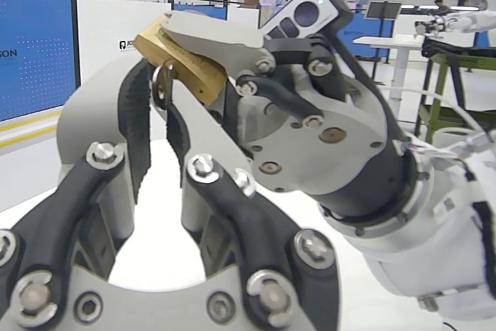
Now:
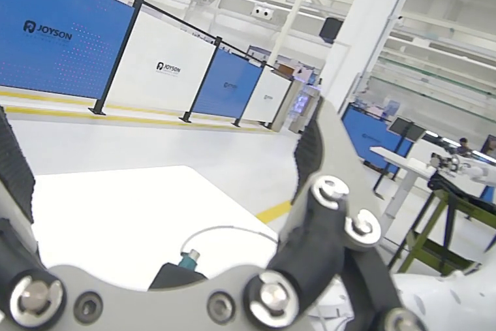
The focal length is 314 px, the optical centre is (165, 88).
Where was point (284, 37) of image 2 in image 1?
out of view
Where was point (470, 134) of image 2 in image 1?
out of view
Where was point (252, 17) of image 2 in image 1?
out of view
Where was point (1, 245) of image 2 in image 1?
on the gripper
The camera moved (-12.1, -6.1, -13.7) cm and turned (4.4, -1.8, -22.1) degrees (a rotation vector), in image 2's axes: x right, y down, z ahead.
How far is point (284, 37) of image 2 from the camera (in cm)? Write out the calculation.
Same point in image 1: out of view, so can't triangulate
Depth by eye: about 757.9 cm
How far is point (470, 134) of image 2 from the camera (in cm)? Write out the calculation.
Same point in image 1: out of view, so can't triangulate
Depth by eye: about 664.3 cm
